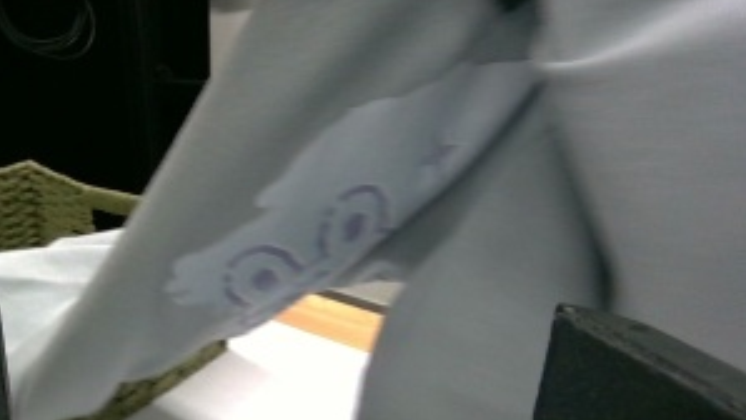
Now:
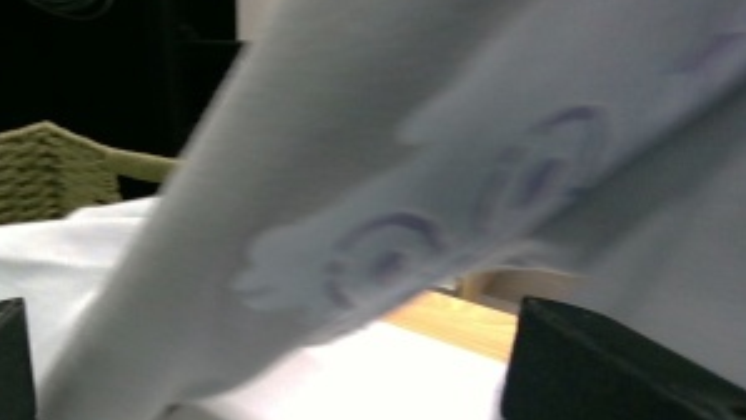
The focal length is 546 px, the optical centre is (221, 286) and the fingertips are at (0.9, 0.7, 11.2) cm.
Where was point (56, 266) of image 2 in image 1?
[39, 282]
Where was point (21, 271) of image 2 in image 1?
[11, 286]
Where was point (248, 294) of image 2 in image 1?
[174, 294]
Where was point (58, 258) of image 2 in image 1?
[42, 276]
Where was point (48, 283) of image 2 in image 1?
[33, 295]
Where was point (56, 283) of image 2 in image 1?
[39, 295]
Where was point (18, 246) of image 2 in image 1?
[10, 267]
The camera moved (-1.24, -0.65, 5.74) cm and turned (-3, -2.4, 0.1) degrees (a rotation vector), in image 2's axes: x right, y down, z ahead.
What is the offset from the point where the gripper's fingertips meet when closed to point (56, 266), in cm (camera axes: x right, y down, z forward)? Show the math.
Match in image 1: (39, 282)
Lens distortion: small, but the point shifts too little to triangulate reliably
Depth ≈ 20.5 cm
Right of the camera = (x - centre x) × depth / focal length = (56 - 221) × 20.5 / 546 = -6.2 cm
Down from the camera = (y - centre y) × depth / focal length = (266 - 286) × 20.5 / 546 = -0.8 cm
Offset = (right, down, depth) - fingertips = (-6.2, -0.8, 20.5) - (0.9, 0.7, 11.2) = (-7.1, -1.5, 9.3) cm
Would the fingertips close on that exact spot? no
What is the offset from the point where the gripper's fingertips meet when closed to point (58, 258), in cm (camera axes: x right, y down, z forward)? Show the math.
Match in image 1: (42, 276)
Lens distortion: small, but the point shifts too little to triangulate reliably
Depth ≈ 20.7 cm
Right of the camera = (x - centre x) × depth / focal length = (58 - 221) × 20.7 / 546 = -6.2 cm
Down from the camera = (y - centre y) × depth / focal length = (258 - 286) × 20.7 / 546 = -1.1 cm
Offset = (right, down, depth) - fingertips = (-6.2, -1.1, 20.7) - (0.9, 0.7, 11.2) = (-7.1, -1.8, 9.5) cm
Would the fingertips close on that exact spot? no
